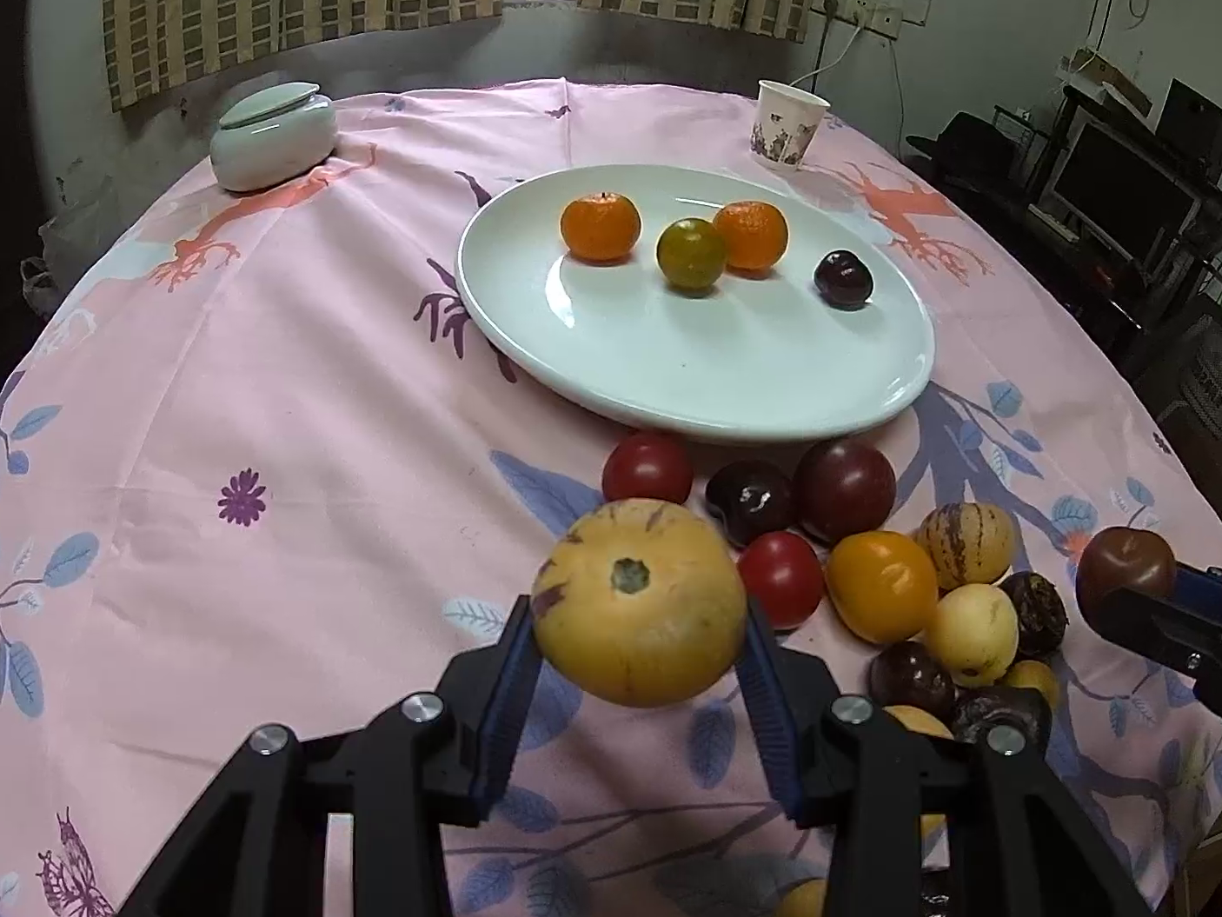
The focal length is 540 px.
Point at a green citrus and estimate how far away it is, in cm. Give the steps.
Pixel: (693, 255)
Opposite edges: (655, 255), (727, 255)
Size in pixels = 727 - 655 = 72 px
Real size ≈ 3.7 cm
Distance = focal length * real size / size in pixels = 540 * 3.7 / 72 = 27.8 cm
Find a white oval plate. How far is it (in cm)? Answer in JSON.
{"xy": [723, 389], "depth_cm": 23.6}
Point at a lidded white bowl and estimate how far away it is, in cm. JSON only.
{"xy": [273, 137], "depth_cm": 32.9}
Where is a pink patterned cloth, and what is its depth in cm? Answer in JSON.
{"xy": [245, 407], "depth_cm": 20.3}
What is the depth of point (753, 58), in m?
0.914
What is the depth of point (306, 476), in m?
0.186
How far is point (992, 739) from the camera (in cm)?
6.3
